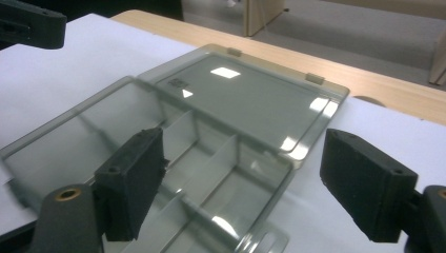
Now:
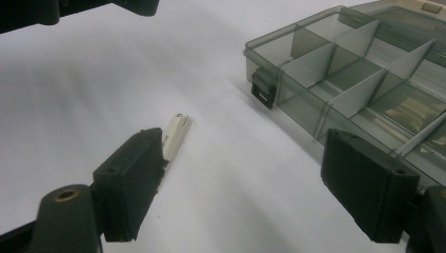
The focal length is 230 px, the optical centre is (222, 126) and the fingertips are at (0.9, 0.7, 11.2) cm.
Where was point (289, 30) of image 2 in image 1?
[63, 119]
